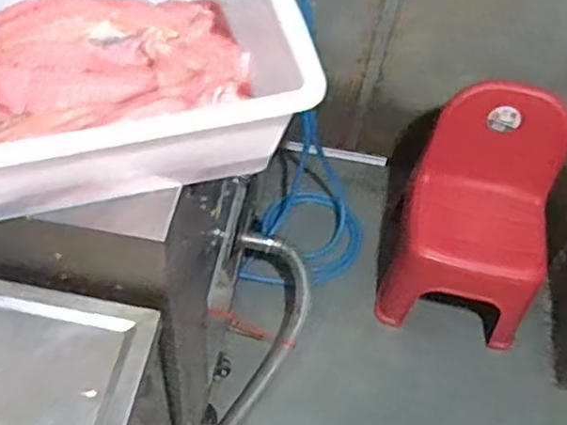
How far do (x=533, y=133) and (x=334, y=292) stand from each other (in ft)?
2.116

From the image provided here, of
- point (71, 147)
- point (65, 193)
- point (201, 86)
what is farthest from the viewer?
point (201, 86)

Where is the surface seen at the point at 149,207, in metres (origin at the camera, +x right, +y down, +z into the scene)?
(-0.149, -0.006, 0.726)

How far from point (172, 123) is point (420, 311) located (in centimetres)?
117.4

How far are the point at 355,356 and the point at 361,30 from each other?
0.805m

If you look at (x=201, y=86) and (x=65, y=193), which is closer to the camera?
(x=65, y=193)

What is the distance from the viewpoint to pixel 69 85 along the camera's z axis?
2.386ft

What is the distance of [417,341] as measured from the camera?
1.661 m

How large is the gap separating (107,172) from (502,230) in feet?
3.962

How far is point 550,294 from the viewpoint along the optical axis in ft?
5.918

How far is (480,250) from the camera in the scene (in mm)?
1647

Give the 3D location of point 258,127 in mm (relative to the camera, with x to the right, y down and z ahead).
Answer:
(-27, -88, 684)

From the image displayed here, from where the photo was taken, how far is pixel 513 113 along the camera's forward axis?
1525mm

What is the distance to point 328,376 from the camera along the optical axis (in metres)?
1.540

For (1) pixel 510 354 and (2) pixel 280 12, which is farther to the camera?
(1) pixel 510 354

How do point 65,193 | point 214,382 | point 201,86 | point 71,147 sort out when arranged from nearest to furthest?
1. point 71,147
2. point 65,193
3. point 201,86
4. point 214,382

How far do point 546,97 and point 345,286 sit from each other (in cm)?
69.4

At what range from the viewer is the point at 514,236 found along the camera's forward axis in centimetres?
162.5

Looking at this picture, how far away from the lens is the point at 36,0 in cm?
79.9

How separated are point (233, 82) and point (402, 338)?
41.65 inches

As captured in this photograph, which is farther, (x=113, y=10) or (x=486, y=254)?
(x=486, y=254)

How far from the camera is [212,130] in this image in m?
0.660

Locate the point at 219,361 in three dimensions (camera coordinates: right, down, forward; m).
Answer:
(-0.152, 0.354, 1.552)
